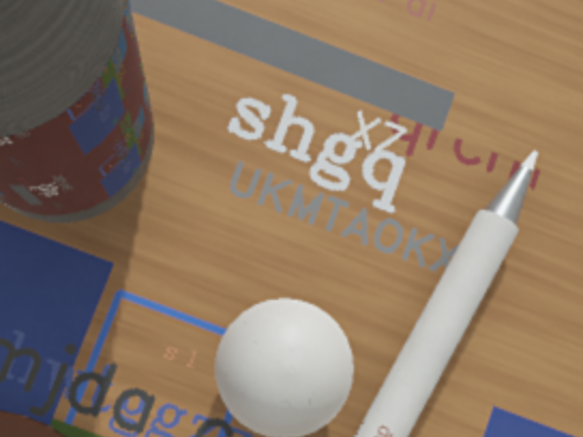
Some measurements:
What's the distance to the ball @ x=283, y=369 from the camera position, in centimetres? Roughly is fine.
22 cm
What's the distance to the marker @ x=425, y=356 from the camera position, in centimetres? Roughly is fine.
25 cm
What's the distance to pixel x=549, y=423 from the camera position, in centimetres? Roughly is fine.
27 cm
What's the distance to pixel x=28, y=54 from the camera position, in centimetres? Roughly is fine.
14 cm
